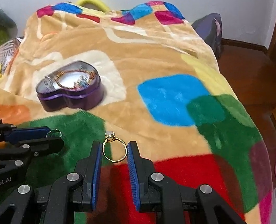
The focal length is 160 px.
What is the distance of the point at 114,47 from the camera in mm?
315

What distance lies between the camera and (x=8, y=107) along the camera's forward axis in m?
0.21

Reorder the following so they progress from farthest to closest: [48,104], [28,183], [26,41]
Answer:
[26,41], [48,104], [28,183]

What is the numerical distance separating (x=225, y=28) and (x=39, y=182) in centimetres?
188.3

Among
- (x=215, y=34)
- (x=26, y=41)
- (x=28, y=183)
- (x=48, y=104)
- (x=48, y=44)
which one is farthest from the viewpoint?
(x=215, y=34)

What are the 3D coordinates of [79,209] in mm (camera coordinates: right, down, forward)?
(-27, 49, 65)

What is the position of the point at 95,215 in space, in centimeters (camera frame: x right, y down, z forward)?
(-3.4, 9.4, 11.9)

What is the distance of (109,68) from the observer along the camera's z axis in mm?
276

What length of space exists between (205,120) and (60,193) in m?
0.18

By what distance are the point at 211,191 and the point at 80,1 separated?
5.135ft

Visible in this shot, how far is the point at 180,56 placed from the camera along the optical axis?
294 mm

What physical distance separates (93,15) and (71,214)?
2.517 ft

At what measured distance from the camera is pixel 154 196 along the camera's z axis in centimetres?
7.2

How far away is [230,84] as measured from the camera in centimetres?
112.2

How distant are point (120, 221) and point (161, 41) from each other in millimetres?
513

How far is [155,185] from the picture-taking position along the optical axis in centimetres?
7.5

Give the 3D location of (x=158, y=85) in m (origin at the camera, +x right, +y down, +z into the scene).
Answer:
(0.031, -0.039, 0.236)

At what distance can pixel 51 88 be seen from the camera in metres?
0.22

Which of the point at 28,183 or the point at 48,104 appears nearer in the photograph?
the point at 28,183

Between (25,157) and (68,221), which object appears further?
(25,157)

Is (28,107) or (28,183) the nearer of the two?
(28,183)

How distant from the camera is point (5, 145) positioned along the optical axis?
15.2cm

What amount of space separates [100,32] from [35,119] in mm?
261
